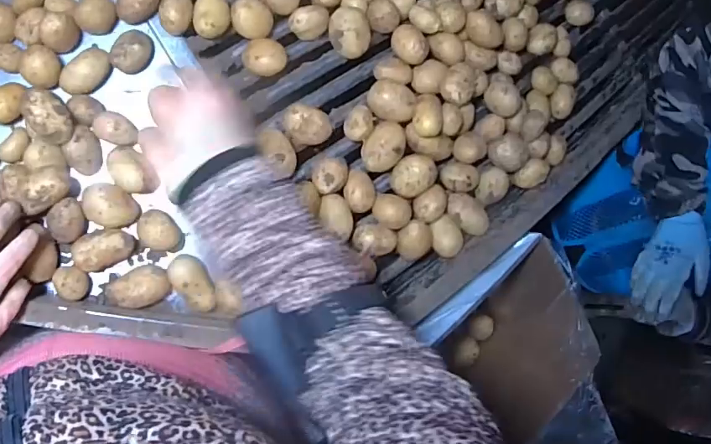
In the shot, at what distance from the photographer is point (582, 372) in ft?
2.226

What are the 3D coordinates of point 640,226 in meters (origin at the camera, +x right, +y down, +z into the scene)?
(0.446, 0.014, 0.716)

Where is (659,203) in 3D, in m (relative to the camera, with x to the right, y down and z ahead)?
(0.401, -0.016, 0.592)

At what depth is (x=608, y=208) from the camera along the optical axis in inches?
29.66

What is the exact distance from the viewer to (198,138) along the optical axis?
1.321 feet

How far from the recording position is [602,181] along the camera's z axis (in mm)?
746

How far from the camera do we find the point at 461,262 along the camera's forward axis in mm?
592

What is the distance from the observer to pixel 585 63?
0.727 meters

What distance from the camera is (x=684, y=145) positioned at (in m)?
0.556

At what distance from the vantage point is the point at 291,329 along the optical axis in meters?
0.364

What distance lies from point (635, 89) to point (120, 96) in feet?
2.546

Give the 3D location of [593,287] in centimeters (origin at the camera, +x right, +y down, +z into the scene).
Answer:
(41.7, 11.6, 82.5)

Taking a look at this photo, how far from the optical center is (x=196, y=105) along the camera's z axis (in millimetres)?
406
